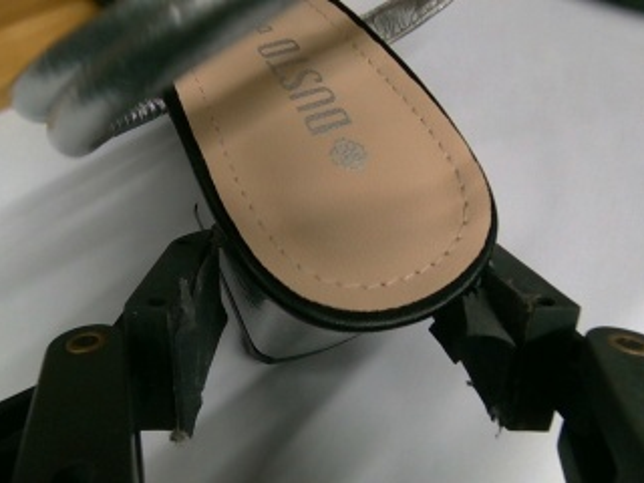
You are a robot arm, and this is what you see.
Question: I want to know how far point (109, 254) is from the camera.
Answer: 12.6 centimeters

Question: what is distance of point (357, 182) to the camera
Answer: 8.2 centimeters

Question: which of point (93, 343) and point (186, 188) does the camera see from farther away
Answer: point (186, 188)

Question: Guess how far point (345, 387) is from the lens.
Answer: 12.6 centimeters

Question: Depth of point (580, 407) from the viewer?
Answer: 7.0 centimeters

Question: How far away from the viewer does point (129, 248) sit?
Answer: 12.8 centimeters

